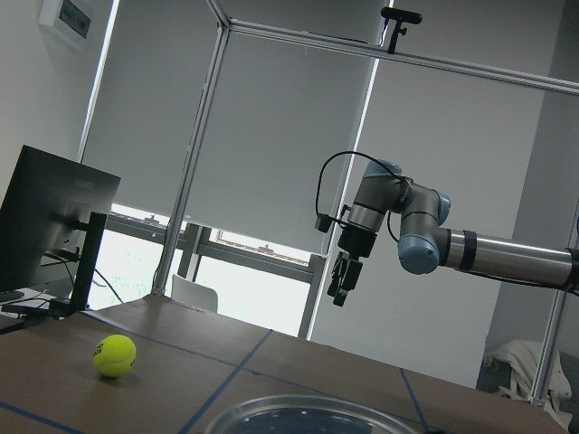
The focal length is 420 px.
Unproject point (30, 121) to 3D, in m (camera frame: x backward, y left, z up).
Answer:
(-2.230, 1.381, 0.517)

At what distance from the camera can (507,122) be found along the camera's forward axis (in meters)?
2.40

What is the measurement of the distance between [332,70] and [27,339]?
2.27 m

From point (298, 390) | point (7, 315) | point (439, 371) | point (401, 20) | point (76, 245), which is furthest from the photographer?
point (439, 371)

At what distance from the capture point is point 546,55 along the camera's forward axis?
8.019 feet

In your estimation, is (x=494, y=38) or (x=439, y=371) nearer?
(x=439, y=371)

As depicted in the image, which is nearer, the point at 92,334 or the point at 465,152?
the point at 92,334

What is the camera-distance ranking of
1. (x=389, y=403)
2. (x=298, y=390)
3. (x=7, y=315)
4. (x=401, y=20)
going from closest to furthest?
(x=298, y=390) → (x=389, y=403) → (x=7, y=315) → (x=401, y=20)

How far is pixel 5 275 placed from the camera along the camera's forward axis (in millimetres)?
869

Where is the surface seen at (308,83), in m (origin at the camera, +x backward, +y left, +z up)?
(-2.595, -0.120, 0.835)

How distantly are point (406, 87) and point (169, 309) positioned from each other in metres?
1.93

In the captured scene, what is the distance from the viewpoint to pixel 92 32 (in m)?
2.53

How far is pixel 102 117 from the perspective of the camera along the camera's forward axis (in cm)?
273.6

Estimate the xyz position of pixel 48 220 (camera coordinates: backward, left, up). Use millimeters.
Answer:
(-979, 563, -4)

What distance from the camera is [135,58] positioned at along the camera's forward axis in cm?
272.9

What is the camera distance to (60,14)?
7.299ft

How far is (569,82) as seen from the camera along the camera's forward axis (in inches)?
48.34

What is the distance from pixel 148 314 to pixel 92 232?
25.7cm

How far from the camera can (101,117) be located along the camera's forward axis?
2736mm

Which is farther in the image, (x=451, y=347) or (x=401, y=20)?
(x=451, y=347)

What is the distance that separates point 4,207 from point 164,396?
0.48m

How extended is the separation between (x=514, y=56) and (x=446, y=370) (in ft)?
6.09

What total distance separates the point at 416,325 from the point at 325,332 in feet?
1.68
